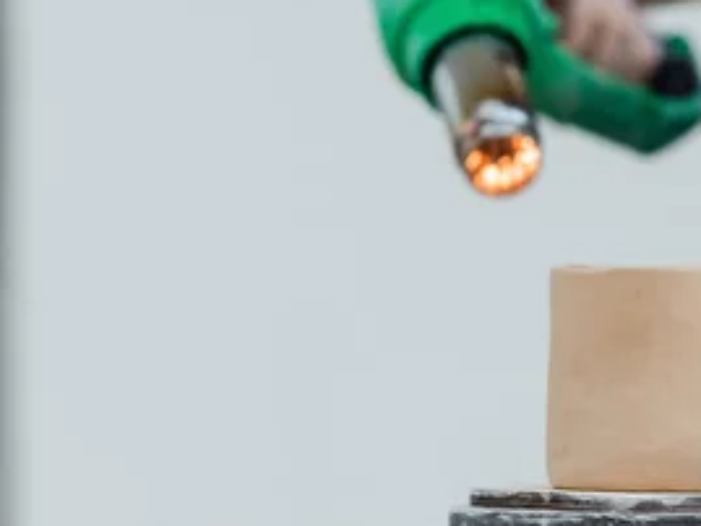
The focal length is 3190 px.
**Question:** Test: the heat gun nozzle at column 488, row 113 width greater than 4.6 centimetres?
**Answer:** no

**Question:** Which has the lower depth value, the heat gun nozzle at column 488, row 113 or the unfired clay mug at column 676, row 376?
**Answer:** Of the heat gun nozzle at column 488, row 113 and the unfired clay mug at column 676, row 376, the lower depth value goes to the unfired clay mug.

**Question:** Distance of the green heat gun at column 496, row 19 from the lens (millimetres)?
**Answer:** The range from the camera to the green heat gun at column 496, row 19 is 1400 millimetres.

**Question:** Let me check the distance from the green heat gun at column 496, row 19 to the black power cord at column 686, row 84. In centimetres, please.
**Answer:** The actual distance between the green heat gun at column 496, row 19 and the black power cord at column 686, row 84 is close to 17.9 centimetres.

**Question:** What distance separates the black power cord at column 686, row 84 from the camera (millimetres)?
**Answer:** Relative to the camera, the black power cord at column 686, row 84 sits at a depth of 1559 millimetres.

